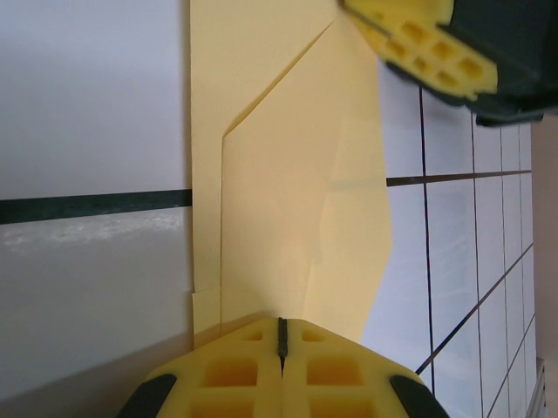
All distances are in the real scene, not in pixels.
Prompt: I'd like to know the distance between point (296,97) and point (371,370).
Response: 81 mm

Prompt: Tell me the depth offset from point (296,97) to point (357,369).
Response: -42 mm

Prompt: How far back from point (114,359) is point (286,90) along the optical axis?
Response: 37 mm

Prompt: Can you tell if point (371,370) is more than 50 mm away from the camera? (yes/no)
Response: yes

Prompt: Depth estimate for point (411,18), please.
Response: 113 mm

